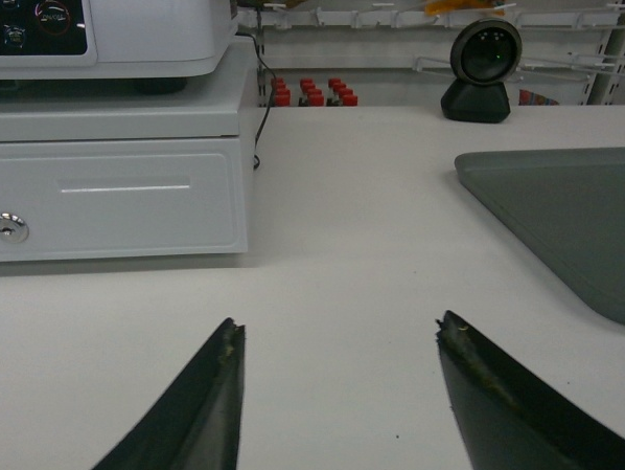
- distance from fingertips to the cash drawer at (103,189)?
- Looks like 8.2 inches.
